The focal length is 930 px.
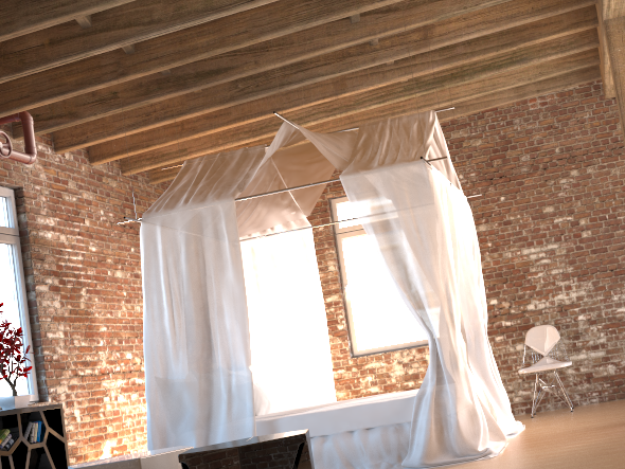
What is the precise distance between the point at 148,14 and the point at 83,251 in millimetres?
2992

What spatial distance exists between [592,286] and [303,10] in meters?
4.49

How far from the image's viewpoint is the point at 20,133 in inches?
324

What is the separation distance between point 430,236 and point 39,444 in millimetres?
3308

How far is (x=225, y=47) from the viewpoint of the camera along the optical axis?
23.3 feet

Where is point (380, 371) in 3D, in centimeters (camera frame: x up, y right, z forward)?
(-149, 75, 1011)

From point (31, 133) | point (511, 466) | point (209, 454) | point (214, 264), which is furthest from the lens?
point (31, 133)

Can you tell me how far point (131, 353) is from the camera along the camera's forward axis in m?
9.37

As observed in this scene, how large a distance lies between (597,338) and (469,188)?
83.0 inches

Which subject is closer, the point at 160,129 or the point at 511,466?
the point at 511,466

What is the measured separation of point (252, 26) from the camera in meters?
7.03

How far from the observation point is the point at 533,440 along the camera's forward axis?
6.73m

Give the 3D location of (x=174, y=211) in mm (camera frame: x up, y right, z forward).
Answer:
(167, -1006, 7115)

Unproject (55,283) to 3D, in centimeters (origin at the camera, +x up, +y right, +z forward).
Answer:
(-43, -218, 840)

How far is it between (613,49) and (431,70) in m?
1.81

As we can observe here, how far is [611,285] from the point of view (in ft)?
30.9

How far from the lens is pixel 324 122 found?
991 centimetres

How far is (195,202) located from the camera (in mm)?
7094

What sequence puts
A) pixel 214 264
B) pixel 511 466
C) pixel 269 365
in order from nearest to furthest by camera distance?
1. pixel 511 466
2. pixel 214 264
3. pixel 269 365

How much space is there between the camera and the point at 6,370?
23.6 ft

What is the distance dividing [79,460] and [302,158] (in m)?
3.18

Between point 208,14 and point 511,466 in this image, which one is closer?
point 511,466

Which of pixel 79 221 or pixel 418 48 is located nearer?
pixel 418 48
